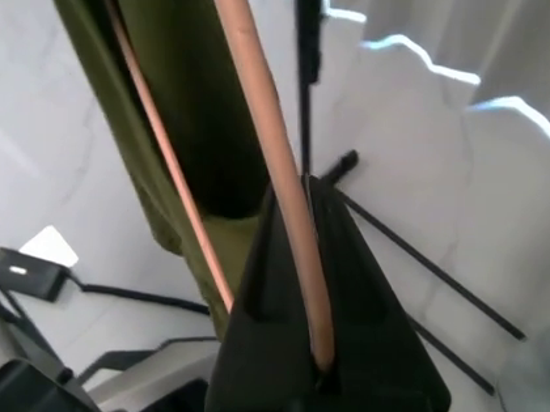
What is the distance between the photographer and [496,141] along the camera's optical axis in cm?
121.3

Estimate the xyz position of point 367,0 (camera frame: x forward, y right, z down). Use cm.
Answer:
(131.3, 28.9, -64.4)

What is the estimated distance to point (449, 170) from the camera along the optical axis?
1188 millimetres

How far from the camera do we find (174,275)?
3.587 feet

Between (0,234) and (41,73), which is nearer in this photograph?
(0,234)

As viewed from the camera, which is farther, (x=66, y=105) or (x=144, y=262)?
(x=66, y=105)

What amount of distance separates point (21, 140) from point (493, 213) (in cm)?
139.9

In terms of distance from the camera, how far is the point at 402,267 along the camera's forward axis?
1072 mm

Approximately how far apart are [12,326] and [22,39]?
152.9cm

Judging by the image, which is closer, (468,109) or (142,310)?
(142,310)

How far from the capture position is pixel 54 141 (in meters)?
1.285

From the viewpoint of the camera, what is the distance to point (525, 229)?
3.593 ft

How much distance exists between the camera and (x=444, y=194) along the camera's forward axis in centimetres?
115.9

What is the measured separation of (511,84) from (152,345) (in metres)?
1.193

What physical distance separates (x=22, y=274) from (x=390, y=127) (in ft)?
3.573

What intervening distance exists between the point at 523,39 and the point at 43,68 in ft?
4.840

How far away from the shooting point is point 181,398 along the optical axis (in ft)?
2.414

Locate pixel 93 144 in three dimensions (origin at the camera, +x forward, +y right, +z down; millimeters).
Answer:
(1277, -556, -190)

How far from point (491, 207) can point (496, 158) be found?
0.156m

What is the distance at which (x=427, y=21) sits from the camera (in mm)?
1276

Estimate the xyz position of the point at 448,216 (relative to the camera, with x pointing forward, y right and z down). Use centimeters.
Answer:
(112.8, 46.0, 2.7)
